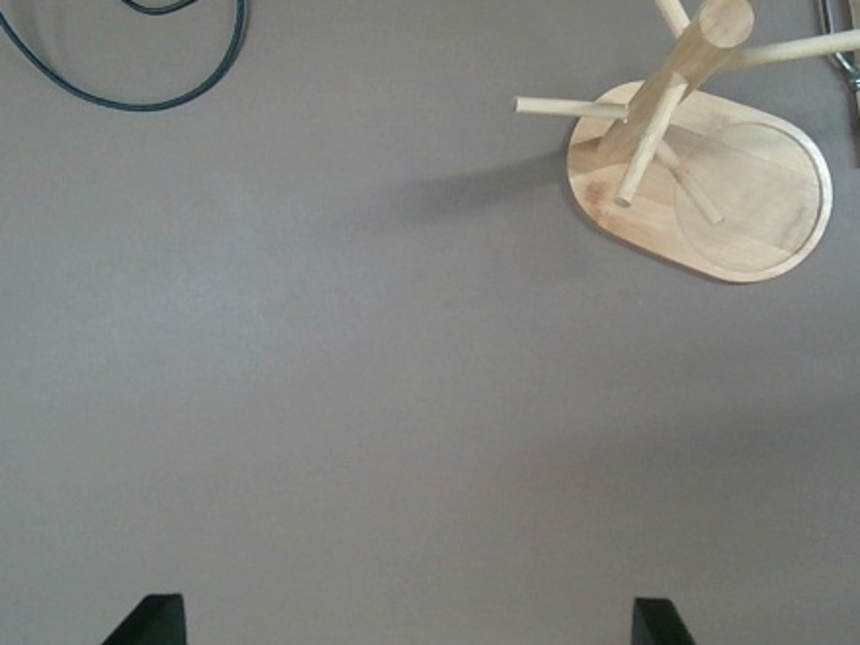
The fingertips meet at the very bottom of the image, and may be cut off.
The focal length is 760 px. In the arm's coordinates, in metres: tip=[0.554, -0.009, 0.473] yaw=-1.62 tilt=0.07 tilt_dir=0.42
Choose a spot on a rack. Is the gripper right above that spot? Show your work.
Rack: pixel (683, 77)
Going straight down, the gripper lands at: (464, 417)
Error right in the picture ≈ 0.122 m
Error up in the picture ≈ 0.195 m
Picture right, in the arm's axes = (cos(yaw), sin(yaw)) = (cos(-1.62), sin(-1.62)) = (-0.049, -0.999)
Picture up, in the arm's axes = (-sin(yaw), cos(yaw)) = (0.999, -0.049)
Move = error right × picture right + error up × picture up = 0.122 × (-0.049, -0.999) + 0.195 × (0.999, -0.049) = (0.189, -0.131) m
Target = tip + move = (0.554, -0.009) + (0.189, -0.131) = (0.743, -0.140) m
Distance to move = √(0.189² + (-0.131)²) = 0.230 m
Lined up (within 0.02 m)? 0.230 ≥ 0.02, so no
